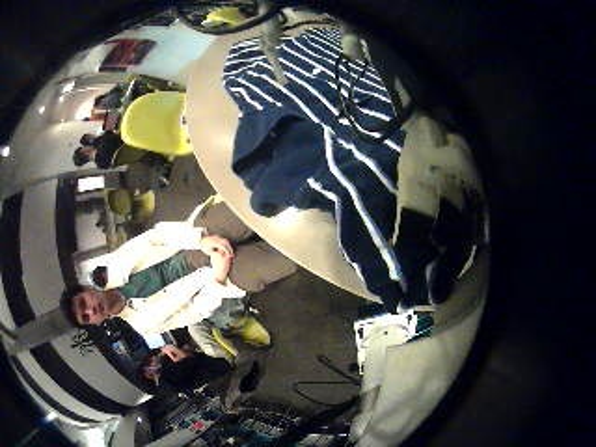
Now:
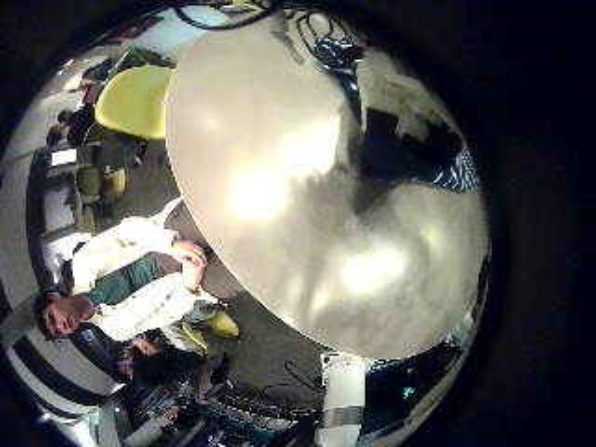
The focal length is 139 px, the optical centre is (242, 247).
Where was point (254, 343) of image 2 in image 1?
[285, 352]
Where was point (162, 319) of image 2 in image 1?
[191, 315]
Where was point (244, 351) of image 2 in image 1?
[275, 360]
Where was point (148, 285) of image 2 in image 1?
[178, 280]
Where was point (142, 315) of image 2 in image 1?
[172, 310]
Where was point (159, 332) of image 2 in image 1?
[188, 338]
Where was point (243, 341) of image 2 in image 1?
[273, 350]
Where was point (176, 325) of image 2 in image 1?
[205, 328]
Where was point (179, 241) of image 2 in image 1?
[207, 236]
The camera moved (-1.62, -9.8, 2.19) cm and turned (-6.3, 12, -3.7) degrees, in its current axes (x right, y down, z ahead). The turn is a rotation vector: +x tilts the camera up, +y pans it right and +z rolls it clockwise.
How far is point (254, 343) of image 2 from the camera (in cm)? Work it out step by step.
Same point in image 1: (285, 352)
Lens distortion: too large to triangulate
Depth by eye: about 141.7 cm
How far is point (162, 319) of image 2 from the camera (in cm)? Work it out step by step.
Same point in image 1: (191, 315)
Lens distortion: too large to triangulate
Depth by eye: about 56.4 cm
